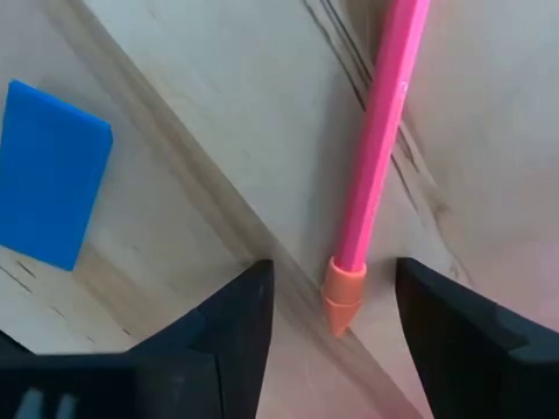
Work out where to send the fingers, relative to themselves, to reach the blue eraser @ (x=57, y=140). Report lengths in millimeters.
left by 65 millimetres; up by 41 millimetres; back by 12 millimetres

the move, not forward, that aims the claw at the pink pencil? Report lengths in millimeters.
right by 8 millimetres; up by 64 millimetres

